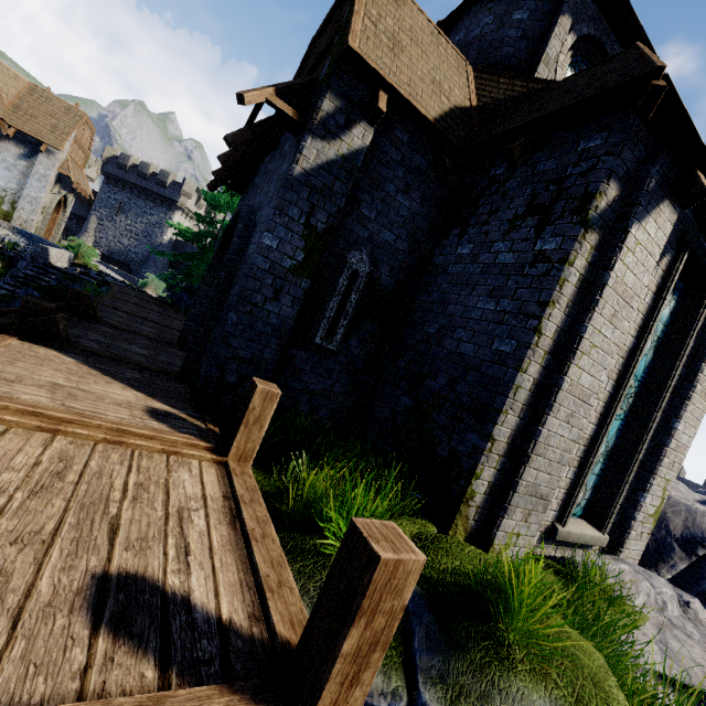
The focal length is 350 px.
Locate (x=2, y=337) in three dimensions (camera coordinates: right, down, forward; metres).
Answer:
(-5.03, -0.23, 5.07)

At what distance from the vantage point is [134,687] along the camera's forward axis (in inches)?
70.6

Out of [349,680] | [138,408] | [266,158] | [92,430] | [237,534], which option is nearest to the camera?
[349,680]

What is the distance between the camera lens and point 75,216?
148 feet

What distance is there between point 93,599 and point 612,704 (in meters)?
3.91

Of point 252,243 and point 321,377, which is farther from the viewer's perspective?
point 321,377

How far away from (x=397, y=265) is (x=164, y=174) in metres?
45.3

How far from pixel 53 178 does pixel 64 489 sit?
28118 mm

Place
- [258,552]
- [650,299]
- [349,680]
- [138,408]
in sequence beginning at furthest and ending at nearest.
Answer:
1. [650,299]
2. [138,408]
3. [258,552]
4. [349,680]

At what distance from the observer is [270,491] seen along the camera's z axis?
465cm

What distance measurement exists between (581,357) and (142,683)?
530 cm

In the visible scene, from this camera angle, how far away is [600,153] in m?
4.61

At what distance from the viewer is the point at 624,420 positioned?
6371 mm

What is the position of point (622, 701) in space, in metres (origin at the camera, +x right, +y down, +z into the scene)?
(2.17, 2.80, 2.84)

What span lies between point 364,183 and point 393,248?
125 cm

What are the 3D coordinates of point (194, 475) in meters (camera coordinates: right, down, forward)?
(-1.76, 1.37, 3.93)

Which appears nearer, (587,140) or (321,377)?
(587,140)

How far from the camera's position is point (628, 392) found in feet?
20.4

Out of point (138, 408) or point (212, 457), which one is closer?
point (212, 457)

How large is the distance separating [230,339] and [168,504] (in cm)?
278

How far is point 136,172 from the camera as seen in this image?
41.7 meters

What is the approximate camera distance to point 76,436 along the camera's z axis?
3691mm

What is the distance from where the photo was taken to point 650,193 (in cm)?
461
